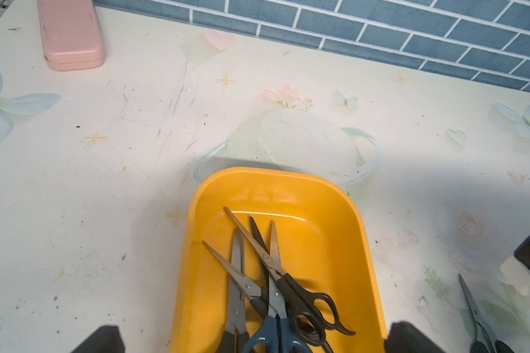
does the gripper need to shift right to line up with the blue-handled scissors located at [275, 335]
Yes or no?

yes

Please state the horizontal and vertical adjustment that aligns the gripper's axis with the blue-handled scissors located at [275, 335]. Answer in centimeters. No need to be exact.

The gripper should go 2 cm right and 13 cm down.

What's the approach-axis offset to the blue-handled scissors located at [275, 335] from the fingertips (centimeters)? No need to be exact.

9 cm or so.

